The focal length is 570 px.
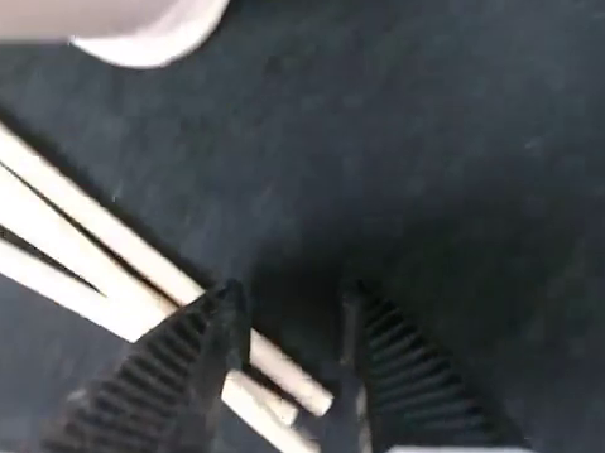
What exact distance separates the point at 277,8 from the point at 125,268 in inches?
2.66

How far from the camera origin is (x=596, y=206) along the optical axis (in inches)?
4.87

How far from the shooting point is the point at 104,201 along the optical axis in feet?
0.413

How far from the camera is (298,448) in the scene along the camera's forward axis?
146 mm

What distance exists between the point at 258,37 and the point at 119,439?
7.6cm

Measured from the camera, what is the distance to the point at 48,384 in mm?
138

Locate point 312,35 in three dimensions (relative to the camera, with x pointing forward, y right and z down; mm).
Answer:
(111, 2, -38)

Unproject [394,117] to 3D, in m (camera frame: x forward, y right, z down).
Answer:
(0.116, 0.019, -0.022)

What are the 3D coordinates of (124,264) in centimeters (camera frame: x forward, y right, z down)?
(13.2, -4.1, 0.9)

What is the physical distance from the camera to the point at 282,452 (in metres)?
0.149

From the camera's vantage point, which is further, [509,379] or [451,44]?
[509,379]

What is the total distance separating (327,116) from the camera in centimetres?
11.6

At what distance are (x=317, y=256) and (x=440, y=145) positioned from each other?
0.117 ft

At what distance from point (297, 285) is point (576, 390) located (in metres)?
0.070

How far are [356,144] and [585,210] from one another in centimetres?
5.0

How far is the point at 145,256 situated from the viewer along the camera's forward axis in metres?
0.128

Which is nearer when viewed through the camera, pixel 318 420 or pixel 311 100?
pixel 311 100

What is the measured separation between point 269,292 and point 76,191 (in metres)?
0.049

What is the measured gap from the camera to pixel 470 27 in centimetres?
11.0

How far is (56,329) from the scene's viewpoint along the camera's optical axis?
0.133 metres
